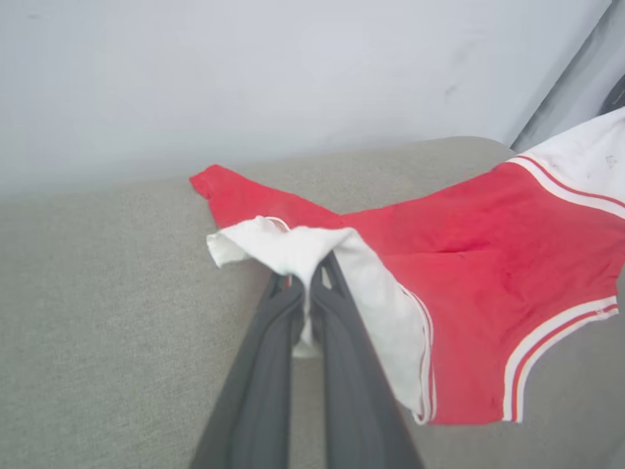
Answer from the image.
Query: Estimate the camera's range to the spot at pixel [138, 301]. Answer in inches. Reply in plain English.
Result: Seen from the camera, the spot at pixel [138, 301] lies at a depth of 12.3 in.
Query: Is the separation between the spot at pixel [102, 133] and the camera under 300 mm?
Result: Nope.
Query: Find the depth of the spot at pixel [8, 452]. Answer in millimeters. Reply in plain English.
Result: Along the camera's viewing axis, the spot at pixel [8, 452] is 223 mm out.
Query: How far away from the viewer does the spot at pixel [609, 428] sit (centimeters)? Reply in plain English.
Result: The z-distance from the camera to the spot at pixel [609, 428] is 32.0 cm.
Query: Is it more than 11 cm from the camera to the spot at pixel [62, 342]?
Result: Yep.
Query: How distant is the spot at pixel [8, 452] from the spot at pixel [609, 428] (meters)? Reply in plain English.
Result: The direct distance between the spot at pixel [609, 428] and the spot at pixel [8, 452] works out to 0.551 m.
